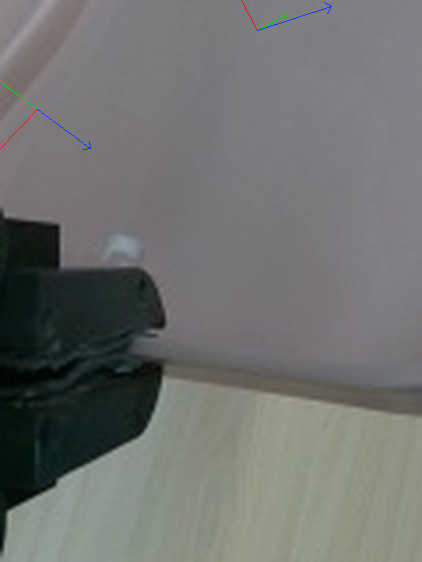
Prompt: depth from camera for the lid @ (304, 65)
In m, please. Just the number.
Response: 0.180

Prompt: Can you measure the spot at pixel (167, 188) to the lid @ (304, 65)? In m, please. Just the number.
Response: 0.043

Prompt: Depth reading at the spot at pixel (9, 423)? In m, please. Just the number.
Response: 0.076

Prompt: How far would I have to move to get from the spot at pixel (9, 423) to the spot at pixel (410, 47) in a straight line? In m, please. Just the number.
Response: 0.134

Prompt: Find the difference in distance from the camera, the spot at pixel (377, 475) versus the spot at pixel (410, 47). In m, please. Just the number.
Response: 0.229

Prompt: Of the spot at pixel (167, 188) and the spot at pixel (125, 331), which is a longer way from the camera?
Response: spot at pixel (167, 188)

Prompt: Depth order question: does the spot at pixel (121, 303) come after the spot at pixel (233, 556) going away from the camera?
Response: No

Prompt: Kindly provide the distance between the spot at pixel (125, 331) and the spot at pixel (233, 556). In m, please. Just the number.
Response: 0.273

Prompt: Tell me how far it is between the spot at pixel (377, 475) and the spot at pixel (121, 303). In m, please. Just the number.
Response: 0.333

